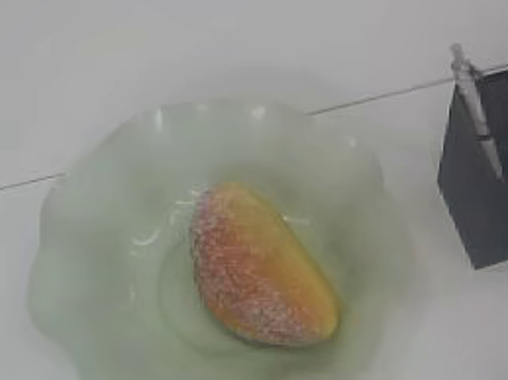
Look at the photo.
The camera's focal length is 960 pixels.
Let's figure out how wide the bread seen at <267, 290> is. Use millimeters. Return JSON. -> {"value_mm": 67}
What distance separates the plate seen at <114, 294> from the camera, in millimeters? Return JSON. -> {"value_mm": 596}
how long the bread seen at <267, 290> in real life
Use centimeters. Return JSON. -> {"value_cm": 11.2}
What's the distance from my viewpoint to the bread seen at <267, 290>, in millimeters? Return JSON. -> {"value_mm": 551}
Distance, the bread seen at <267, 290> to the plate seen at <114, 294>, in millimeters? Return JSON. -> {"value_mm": 109}
